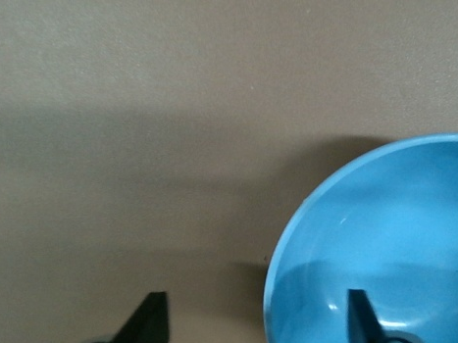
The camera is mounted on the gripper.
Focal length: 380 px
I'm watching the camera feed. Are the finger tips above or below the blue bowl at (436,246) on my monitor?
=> Below
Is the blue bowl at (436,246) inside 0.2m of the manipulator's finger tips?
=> Yes
